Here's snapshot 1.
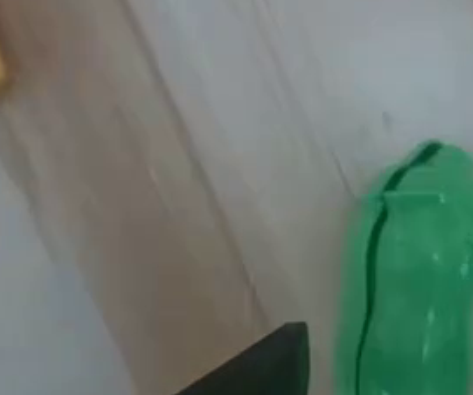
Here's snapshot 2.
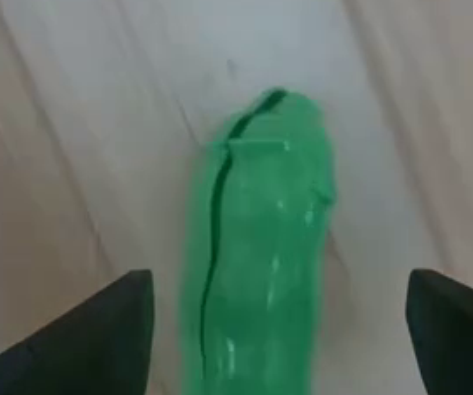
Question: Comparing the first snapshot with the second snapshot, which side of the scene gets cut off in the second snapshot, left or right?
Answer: left

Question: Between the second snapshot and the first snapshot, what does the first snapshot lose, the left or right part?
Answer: right

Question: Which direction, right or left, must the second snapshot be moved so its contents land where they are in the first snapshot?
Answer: right

